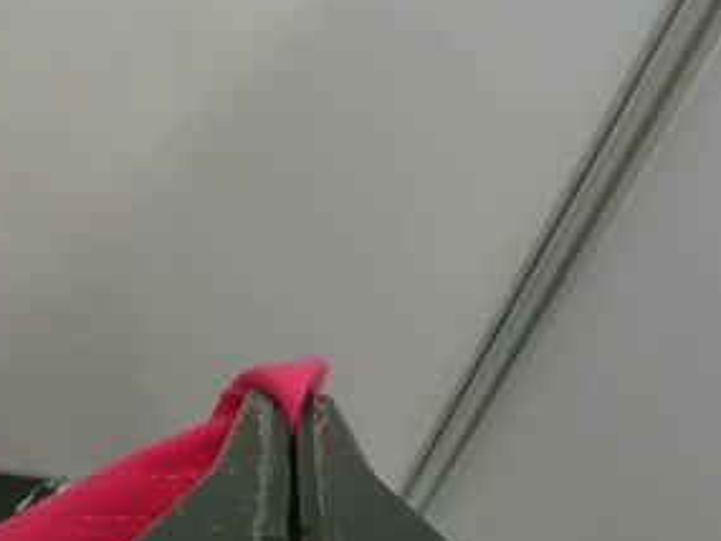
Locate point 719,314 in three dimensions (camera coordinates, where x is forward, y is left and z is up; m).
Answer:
(0.590, -0.209, -0.026)

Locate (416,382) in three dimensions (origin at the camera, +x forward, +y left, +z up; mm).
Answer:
(817, -45, -93)

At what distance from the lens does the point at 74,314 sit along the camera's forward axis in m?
0.720

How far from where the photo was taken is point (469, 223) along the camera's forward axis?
0.724 metres

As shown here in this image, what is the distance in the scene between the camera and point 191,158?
0.655 meters

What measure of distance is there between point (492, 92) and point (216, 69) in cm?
18.2

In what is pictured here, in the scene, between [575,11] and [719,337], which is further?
[575,11]

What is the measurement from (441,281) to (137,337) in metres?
0.233

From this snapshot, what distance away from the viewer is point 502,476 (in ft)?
2.531

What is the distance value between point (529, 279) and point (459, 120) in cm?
14.9

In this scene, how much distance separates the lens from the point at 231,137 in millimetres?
650

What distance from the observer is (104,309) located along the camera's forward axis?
0.721 m

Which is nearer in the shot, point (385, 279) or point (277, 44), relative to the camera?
point (277, 44)

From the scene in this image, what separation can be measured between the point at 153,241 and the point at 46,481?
260 mm

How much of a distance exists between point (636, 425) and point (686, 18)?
258 millimetres

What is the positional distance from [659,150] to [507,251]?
0.134 meters

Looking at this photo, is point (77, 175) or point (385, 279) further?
point (385, 279)

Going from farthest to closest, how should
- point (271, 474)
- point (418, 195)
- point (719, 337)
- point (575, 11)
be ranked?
point (418, 195)
point (575, 11)
point (719, 337)
point (271, 474)

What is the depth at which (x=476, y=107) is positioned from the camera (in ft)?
2.186

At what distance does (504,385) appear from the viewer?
79.4cm

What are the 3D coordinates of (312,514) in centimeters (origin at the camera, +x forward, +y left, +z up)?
(9.7, 0.5, -2.4)

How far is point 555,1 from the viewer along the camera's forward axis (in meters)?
0.629

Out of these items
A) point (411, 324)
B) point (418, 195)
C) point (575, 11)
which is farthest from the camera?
point (411, 324)
